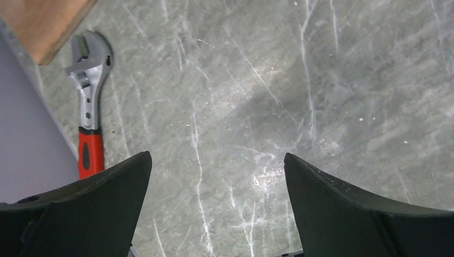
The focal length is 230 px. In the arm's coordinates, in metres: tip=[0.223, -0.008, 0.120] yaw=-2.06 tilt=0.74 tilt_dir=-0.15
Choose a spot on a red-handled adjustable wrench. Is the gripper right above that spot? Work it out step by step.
Red-handled adjustable wrench: pixel (89, 107)
Where the gripper would land: (250, 126)
Offset right in the picture ~ -0.213 m
Offset up in the picture ~ 0.015 m
Picture right, in the arm's axes = (cos(yaw), sin(yaw)) = (cos(-2.06), sin(-2.06)) = (-0.470, -0.883)
Picture up, in the arm's axes = (-sin(yaw), cos(yaw)) = (0.883, -0.470)
Move = offset right * picture right + offset up * picture up = -0.213 * (-0.470, -0.883) + 0.015 * (0.883, -0.470) = (0.113, 0.181) m
Target = tip + move = (0.223, -0.008) + (0.113, 0.181) = (0.336, 0.173) m
Distance to move = sqrt(0.113**2 + 0.181**2) = 0.213 m
Lined up (within 0.02 m)? 0.213 >= 0.02, so no
